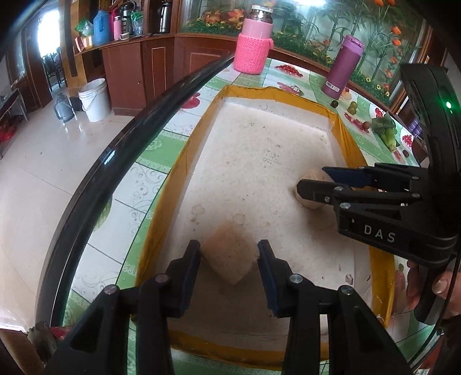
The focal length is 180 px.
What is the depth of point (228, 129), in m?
0.209
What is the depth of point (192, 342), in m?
0.074
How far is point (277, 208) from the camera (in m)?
0.163
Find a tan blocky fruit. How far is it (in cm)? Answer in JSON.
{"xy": [229, 260], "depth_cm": 10.5}
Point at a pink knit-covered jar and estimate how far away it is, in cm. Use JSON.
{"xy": [253, 49], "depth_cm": 28.5}
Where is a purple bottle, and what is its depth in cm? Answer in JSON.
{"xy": [343, 69], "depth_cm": 30.7}
